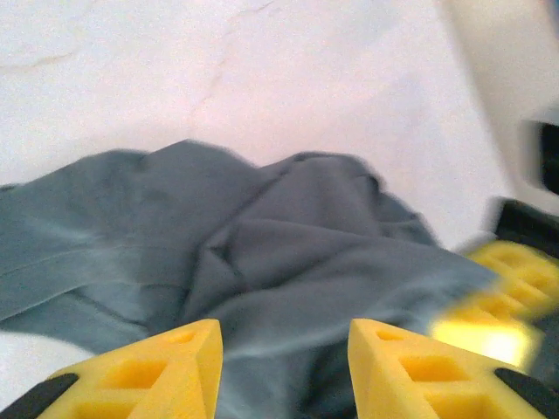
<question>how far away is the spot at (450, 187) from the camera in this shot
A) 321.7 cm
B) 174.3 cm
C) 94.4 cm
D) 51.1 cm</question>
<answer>D</answer>
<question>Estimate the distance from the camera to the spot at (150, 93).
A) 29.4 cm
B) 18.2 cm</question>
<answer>A</answer>
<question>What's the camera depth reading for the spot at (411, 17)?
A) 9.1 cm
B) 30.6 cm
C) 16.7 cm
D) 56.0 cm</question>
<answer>D</answer>
